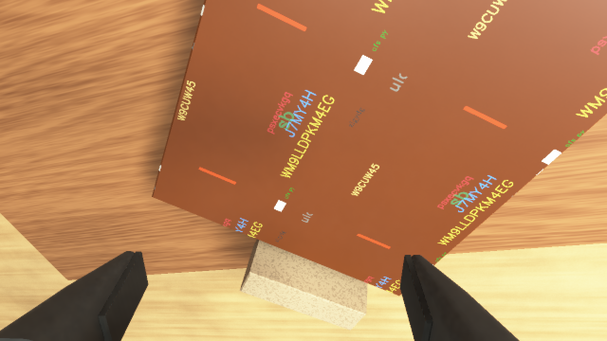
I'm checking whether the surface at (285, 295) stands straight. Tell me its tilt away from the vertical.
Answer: 90 deg
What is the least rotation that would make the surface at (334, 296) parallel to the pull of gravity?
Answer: 1 deg
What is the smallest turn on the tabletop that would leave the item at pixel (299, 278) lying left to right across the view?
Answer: 21 deg
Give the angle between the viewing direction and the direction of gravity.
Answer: 41 deg
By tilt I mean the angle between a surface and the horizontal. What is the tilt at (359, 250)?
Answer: 0 deg
